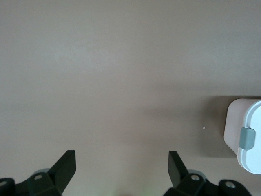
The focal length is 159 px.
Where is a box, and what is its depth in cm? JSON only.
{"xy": [245, 137], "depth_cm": 46.0}
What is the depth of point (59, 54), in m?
0.578
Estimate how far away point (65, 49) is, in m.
0.574
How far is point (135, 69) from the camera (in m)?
0.585
